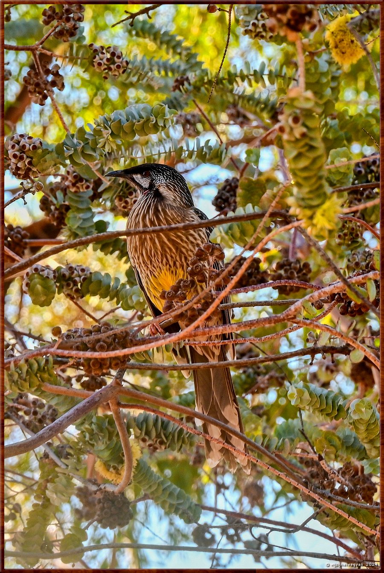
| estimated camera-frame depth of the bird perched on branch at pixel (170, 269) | 90 centimeters. |
